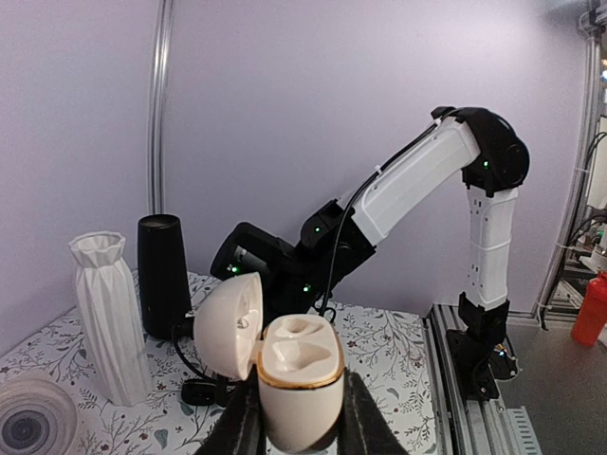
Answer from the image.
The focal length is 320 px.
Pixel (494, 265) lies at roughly 0.41 meters from the camera.
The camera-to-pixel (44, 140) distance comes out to 0.44 meters.
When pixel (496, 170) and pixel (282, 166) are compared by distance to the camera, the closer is pixel (496, 170).
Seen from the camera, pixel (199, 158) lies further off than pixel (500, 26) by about 0.24 meters.
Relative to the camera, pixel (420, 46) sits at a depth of 0.57 meters.
